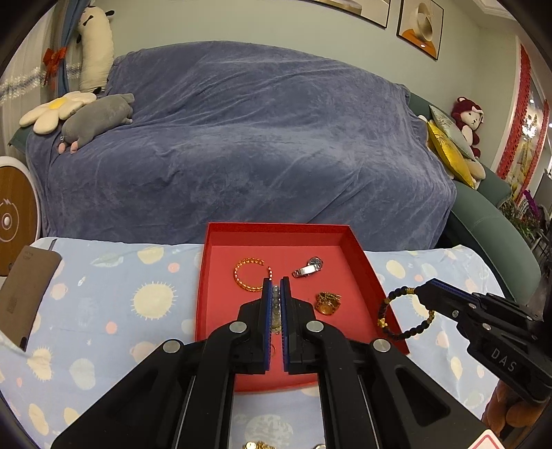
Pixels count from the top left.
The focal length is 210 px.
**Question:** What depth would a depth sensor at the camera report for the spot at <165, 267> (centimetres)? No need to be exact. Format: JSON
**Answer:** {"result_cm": 29}

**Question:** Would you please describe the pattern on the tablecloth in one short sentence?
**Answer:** The tablecloth is pale blue with scattered light-coloured dots.

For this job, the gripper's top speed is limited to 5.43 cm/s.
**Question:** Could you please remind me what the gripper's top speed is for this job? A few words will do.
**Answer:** 5.43 cm/s at most

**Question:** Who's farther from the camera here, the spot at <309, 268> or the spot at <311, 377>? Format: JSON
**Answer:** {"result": "spot at <309, 268>"}

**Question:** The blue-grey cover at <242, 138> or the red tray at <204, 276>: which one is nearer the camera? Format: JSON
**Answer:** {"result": "red tray"}

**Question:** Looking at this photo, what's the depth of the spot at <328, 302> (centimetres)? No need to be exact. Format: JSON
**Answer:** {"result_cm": 28}

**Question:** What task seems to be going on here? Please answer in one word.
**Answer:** Sorting

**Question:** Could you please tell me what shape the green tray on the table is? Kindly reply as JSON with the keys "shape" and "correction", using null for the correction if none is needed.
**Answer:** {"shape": "rectangular", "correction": "The tray is red, not green."}

